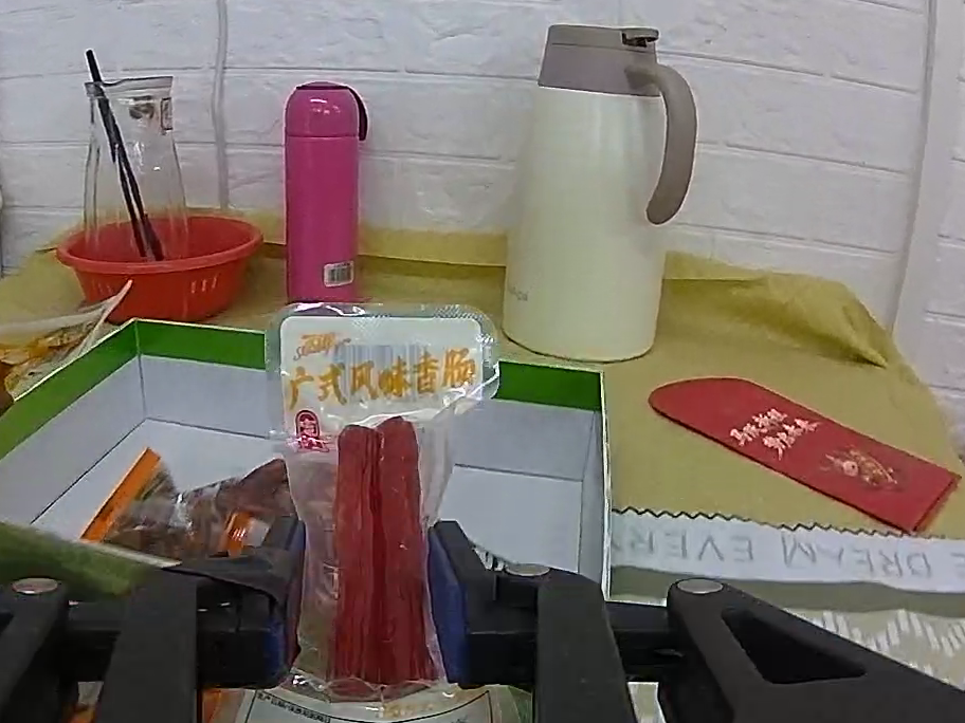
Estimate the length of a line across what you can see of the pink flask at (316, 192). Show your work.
Actual span ≈ 6.4 cm
Endpoints: (284, 192), (359, 192)
Span in pixels = 359 - 284 = 75 px
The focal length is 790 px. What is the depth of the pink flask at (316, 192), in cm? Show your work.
Distance from the camera = focal length × actual span / span in pixels = 790 × 6.4 / 75 = 67.4 cm
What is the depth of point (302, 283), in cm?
68.7
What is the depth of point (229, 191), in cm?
77.3
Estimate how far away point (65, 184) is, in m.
0.82
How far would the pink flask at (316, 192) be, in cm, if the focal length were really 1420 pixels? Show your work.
Distance from the camera = focal length × actual span / span in pixels = 1420 × 6.4 / 75 = 121.2 cm
